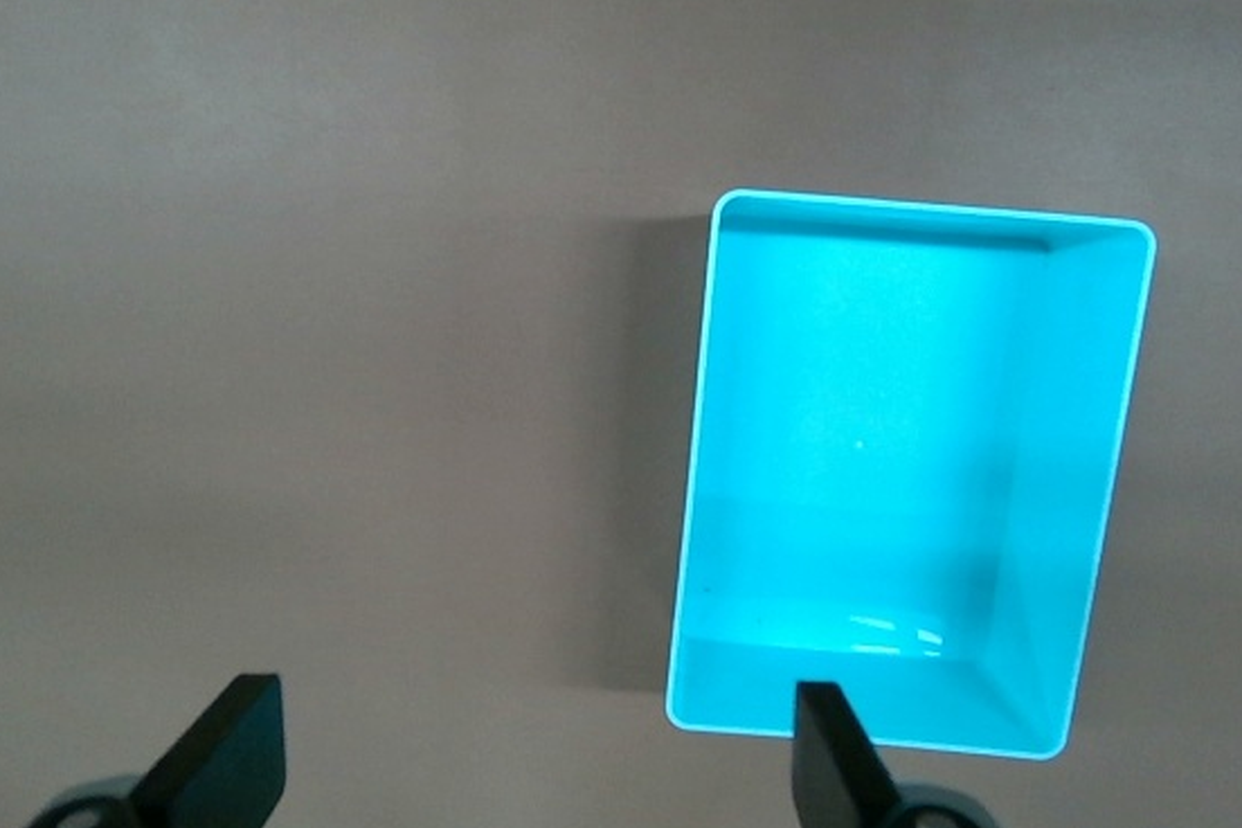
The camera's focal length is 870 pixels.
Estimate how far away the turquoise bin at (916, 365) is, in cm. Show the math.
True size ≈ 24.1 cm
Edges: (692, 454), (1111, 494)
Size in pixels = √((1111 − 692)² + (494 − 454)²) = 421 px
Distance = focal length × true size / size in pixels = 870 × 24.1 / 421 = 49.8 cm
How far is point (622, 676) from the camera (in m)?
0.593
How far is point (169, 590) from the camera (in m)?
0.597
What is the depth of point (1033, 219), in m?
0.442
